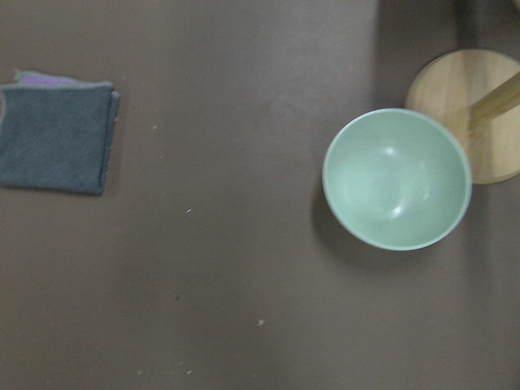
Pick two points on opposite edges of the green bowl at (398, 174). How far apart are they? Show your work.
True span ≈ 13.7 cm
Edge pixels: (322, 179), (470, 179)
Span in pixels = 470 - 322 = 148 px
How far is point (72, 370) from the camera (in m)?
0.39
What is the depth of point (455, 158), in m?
0.36
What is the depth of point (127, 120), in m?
0.42
